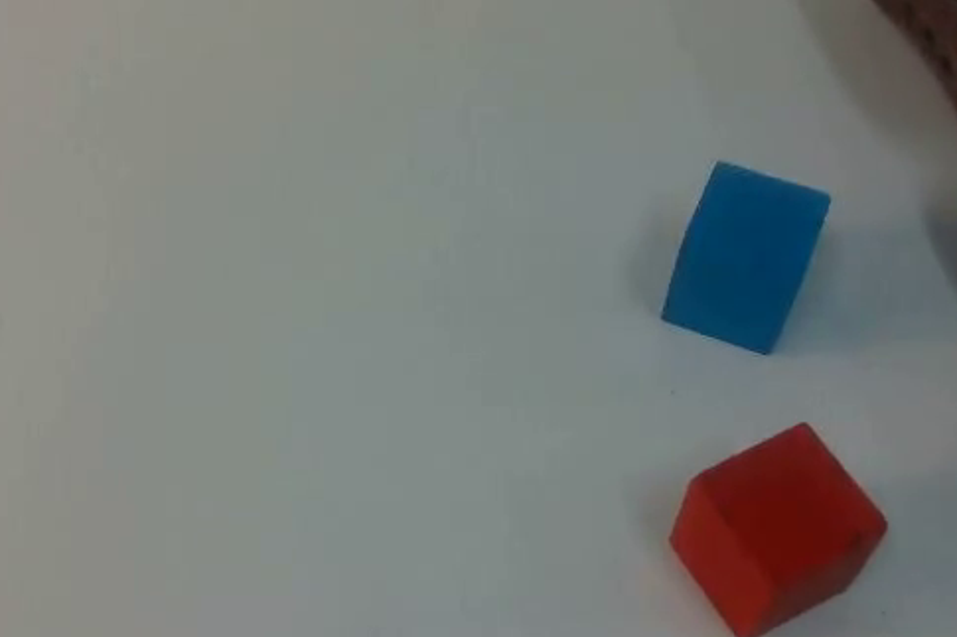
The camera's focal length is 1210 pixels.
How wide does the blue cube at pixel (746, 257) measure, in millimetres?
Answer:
Around 49 mm across.
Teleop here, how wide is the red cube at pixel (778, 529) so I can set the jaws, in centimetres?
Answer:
Around 7 cm, I'd say.
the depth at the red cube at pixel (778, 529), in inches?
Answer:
Roughly 16 in from the viewpoint.
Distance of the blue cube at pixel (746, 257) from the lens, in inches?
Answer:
Roughly 19 in from the viewpoint.
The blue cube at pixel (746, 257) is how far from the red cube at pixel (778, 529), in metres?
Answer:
0.12 m
